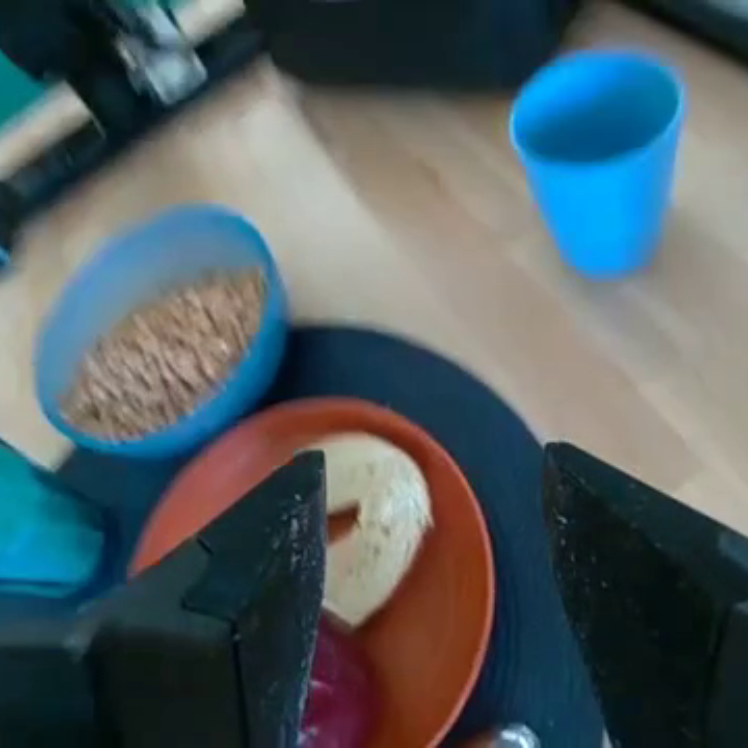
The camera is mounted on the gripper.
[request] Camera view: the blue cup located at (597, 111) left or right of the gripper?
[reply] Right.
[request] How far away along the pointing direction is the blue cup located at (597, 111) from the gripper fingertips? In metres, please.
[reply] Approx. 0.286m.
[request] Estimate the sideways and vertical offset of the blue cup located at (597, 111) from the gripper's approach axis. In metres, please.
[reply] 0.116m right and 0.060m up.
